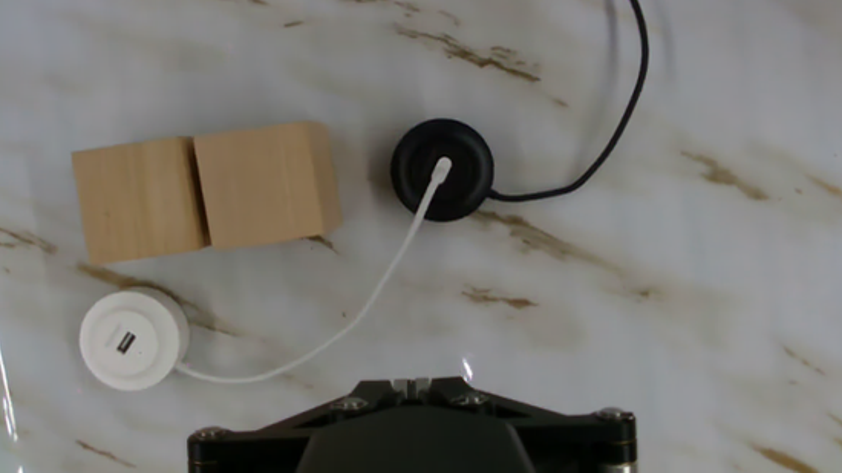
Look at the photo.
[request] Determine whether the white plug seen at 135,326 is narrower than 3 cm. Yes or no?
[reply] no
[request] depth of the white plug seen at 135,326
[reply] 42 cm
